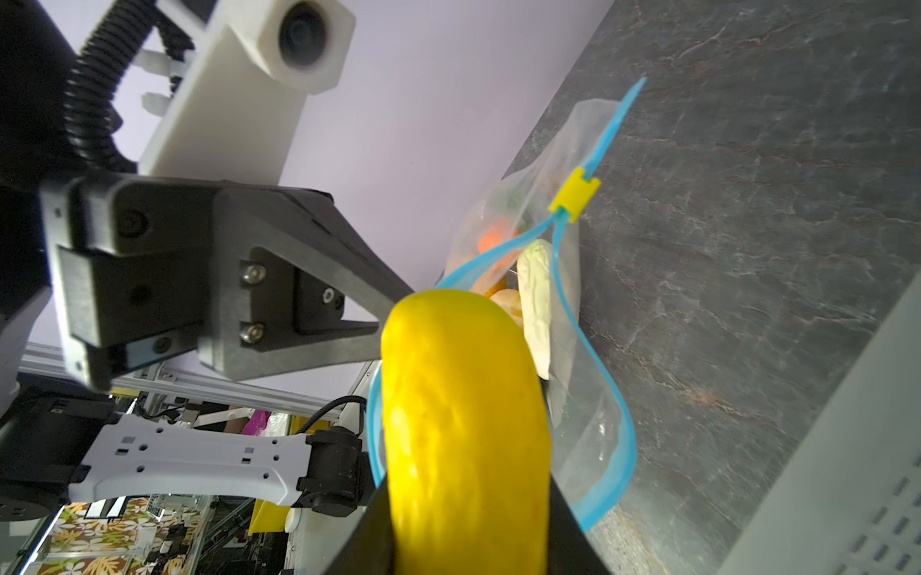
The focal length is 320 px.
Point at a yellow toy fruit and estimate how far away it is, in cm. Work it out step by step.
Location: (465, 412)
Endpoints: (384, 432), (548, 432)
Span in pixels = 548 - 384 = 164 px
Real span: about 3.4 cm
Distance from the camera = focal length * real span / span in pixels = 320 * 3.4 / 164 = 6.6 cm
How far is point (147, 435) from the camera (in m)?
0.334
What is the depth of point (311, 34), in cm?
11.8
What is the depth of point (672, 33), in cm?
35.2
